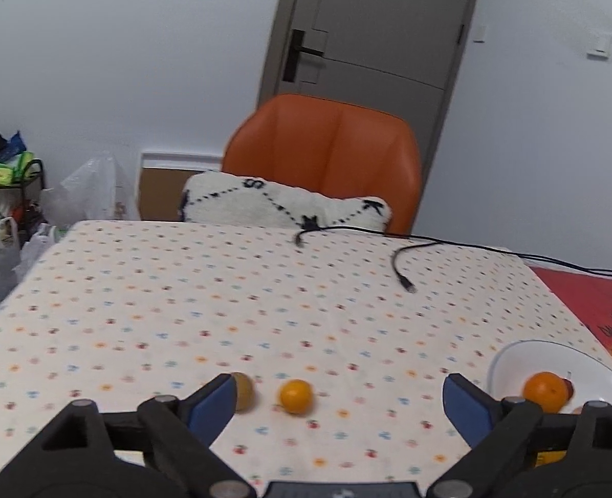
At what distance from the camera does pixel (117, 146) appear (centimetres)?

152.8 cm.

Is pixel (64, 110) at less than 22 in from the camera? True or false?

False.

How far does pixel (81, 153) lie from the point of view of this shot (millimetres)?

1502 mm.

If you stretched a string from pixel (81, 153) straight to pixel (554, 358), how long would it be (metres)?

1.840 m.

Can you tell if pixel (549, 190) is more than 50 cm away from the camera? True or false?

True.

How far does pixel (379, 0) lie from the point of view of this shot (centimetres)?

141.5 cm.

